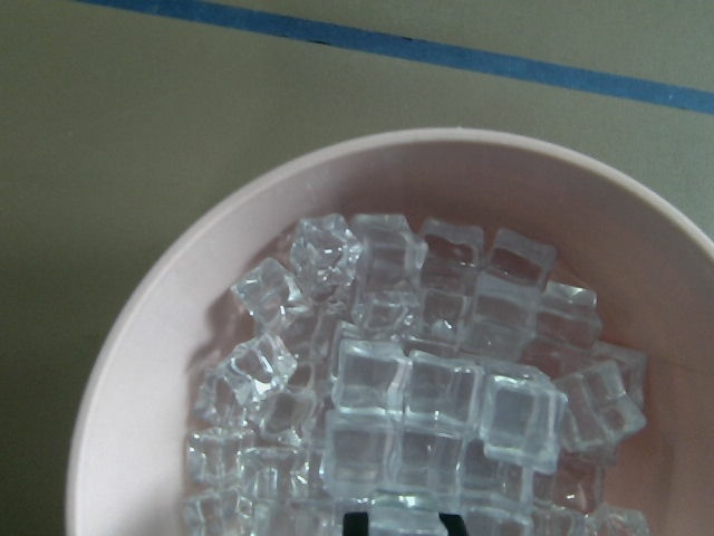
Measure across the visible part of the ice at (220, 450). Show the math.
Real size ≈ 2.0 cm
Opposite edges: (220, 428), (220, 484)
Apparent size = 484 - 428 = 56 px
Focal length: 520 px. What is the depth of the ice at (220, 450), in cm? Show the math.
Depth = focal length × real size / apparent size = 520 × 2.0 / 56 = 18.6 cm
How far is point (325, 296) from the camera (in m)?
0.185
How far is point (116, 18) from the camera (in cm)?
23.7
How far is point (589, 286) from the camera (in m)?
0.187
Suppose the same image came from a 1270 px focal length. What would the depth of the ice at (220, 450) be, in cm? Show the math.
Depth = focal length × real size / apparent size = 1270 × 2.0 / 56 = 45.4 cm
